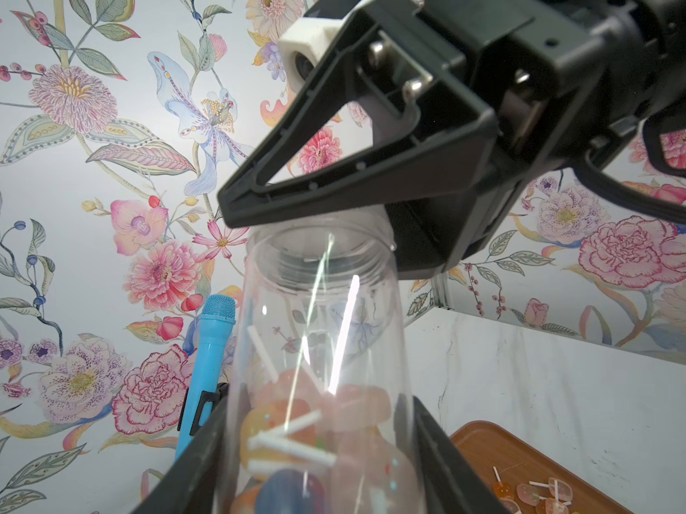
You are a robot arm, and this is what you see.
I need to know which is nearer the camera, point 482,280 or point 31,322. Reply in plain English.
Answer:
Point 31,322, it seems.
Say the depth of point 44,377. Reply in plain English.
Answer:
Looks like 15.7 inches.
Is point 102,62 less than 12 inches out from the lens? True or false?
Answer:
false
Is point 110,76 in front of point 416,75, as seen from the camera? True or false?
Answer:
false
